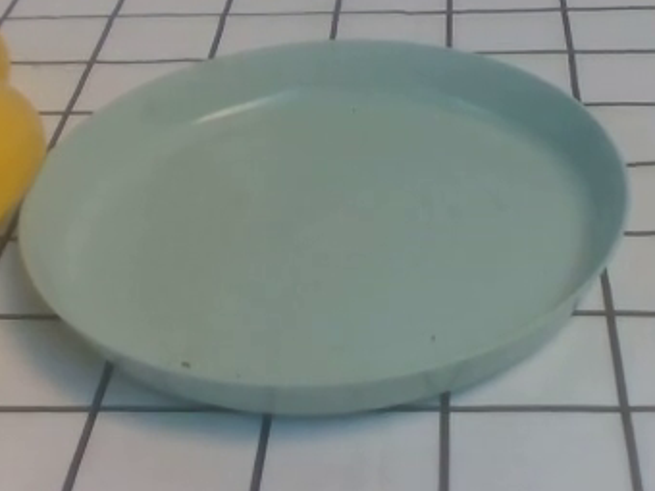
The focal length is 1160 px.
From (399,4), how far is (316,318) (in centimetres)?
22.2

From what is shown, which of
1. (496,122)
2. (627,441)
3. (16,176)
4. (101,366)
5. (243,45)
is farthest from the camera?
(243,45)

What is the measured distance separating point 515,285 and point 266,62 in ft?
0.493

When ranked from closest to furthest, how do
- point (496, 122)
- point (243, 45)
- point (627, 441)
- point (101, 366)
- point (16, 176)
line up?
point (627, 441) < point (101, 366) < point (16, 176) < point (496, 122) < point (243, 45)

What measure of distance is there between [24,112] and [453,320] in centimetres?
16.4

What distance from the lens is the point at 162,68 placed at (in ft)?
1.642

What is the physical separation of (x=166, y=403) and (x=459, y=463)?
87 mm

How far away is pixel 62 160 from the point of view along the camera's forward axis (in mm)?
405

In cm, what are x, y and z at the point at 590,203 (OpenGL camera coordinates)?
(8.7, 1.4, -38.6)

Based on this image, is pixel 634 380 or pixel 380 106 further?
pixel 380 106

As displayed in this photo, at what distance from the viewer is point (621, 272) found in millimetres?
369

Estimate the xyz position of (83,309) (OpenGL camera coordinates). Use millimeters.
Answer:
(-74, -20, -363)

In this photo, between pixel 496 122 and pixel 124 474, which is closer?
pixel 124 474

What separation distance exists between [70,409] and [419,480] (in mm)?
105

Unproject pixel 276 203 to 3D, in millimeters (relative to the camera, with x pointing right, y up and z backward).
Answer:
(-18, 15, -407)

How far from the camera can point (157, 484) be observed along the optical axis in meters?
0.313

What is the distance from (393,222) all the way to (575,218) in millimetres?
60

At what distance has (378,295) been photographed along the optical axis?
0.362m

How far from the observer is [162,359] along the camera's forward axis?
345mm

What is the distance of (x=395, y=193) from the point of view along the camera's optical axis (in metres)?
0.405

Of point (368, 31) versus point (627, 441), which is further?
point (368, 31)

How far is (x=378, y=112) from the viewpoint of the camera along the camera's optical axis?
17.63 inches

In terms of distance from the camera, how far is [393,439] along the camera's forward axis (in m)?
0.318
